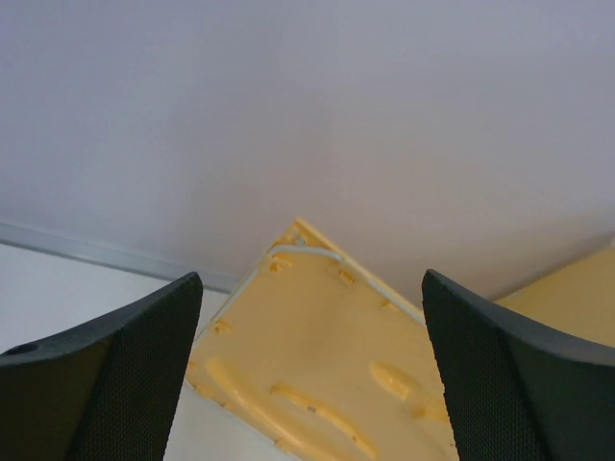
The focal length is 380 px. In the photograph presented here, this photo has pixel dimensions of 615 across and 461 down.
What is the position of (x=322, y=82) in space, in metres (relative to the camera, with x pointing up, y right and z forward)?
(0.130, 0.008, 0.326)

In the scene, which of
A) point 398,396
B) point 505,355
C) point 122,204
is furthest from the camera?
point 122,204

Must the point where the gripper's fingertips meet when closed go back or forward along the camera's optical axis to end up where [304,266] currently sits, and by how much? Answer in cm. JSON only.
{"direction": "forward", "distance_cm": 9.8}

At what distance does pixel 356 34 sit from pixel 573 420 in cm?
29.8

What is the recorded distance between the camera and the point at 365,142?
381 mm

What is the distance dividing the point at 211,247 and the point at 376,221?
0.750 feet

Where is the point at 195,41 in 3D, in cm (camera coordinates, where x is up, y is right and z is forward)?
(15.1, -9.3, 29.5)

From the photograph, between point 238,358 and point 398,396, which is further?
point 238,358

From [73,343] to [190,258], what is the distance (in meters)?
0.483

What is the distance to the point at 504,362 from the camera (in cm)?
8.4

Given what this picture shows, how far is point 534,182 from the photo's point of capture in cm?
43.2

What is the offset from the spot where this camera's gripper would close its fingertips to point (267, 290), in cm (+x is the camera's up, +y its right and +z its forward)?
(-2.5, -3.2, 13.0)

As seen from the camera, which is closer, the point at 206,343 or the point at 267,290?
the point at 267,290

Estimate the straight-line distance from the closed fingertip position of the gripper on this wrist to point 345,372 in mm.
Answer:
192

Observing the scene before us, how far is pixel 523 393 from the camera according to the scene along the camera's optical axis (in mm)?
76

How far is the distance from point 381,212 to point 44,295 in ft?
1.383

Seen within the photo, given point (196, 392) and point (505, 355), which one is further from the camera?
point (196, 392)

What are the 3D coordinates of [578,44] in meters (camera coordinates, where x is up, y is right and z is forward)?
(0.153, 0.216, 0.303)

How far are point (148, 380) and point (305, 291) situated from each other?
0.166 m

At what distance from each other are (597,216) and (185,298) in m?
0.545

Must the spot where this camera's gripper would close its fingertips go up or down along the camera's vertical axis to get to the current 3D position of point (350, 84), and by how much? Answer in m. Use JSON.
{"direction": "up", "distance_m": 0.148}

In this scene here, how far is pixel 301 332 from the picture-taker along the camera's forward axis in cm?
29.9

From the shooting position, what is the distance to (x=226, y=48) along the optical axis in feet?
0.987

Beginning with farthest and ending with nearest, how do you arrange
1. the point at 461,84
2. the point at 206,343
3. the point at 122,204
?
the point at 122,204, the point at 206,343, the point at 461,84

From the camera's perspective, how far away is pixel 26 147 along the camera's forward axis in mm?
378

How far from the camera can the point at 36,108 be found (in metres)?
0.341

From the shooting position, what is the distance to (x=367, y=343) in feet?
0.899
